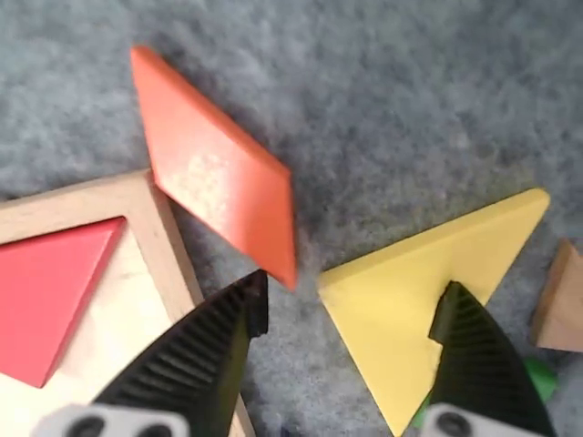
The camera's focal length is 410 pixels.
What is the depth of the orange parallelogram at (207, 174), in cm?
11.5
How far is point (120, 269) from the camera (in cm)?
12.9
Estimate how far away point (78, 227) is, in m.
0.117
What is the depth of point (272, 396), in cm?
15.0
